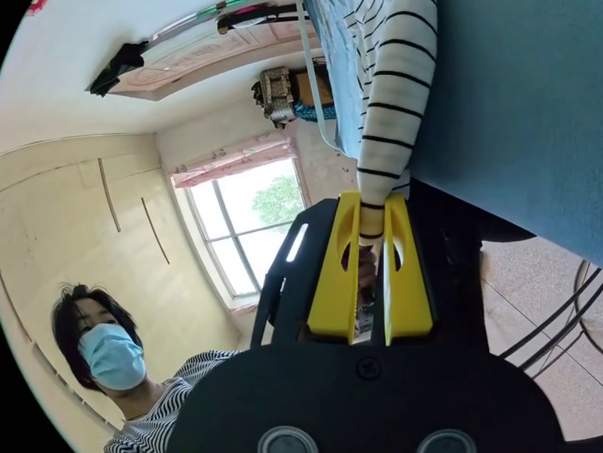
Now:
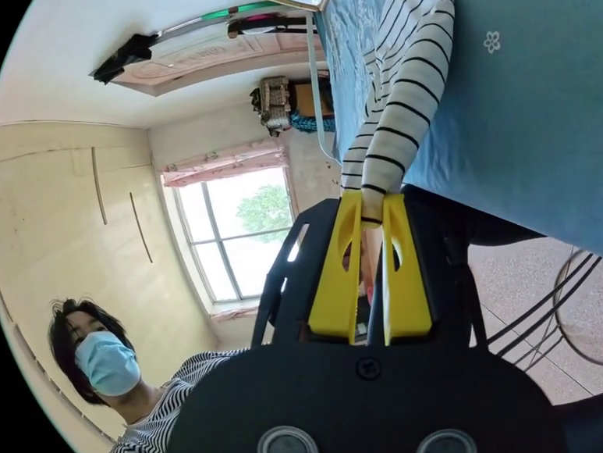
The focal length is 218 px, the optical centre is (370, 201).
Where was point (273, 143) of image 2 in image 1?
[279, 135]
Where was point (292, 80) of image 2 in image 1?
[292, 70]
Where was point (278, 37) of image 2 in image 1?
[272, 28]
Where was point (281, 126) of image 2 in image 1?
[285, 117]
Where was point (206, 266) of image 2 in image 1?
[223, 262]
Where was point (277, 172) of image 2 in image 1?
[287, 163]
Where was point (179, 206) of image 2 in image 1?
[192, 205]
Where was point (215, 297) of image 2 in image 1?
[235, 292]
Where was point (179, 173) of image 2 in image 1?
[188, 174]
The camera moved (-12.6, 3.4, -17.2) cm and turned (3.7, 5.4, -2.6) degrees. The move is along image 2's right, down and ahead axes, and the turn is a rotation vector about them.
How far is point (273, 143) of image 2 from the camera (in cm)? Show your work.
In image 1: (279, 135)
Lens distortion: too large to triangulate
Depth by eye ≈ 392.2 cm
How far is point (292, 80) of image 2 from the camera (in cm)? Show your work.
In image 1: (292, 70)
Lens distortion: too large to triangulate
Depth by eye ≈ 312.5 cm
